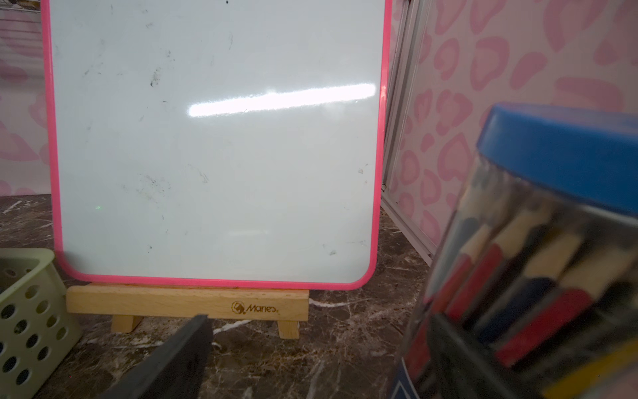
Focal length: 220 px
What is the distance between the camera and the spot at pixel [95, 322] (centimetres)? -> The depth is 21.7 cm.
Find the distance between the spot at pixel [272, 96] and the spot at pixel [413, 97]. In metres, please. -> About 0.384 m apart.
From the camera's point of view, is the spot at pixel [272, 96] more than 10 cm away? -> Yep
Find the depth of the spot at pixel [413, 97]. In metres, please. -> 0.462 m, roughly.
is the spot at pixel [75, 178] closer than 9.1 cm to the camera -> Nope
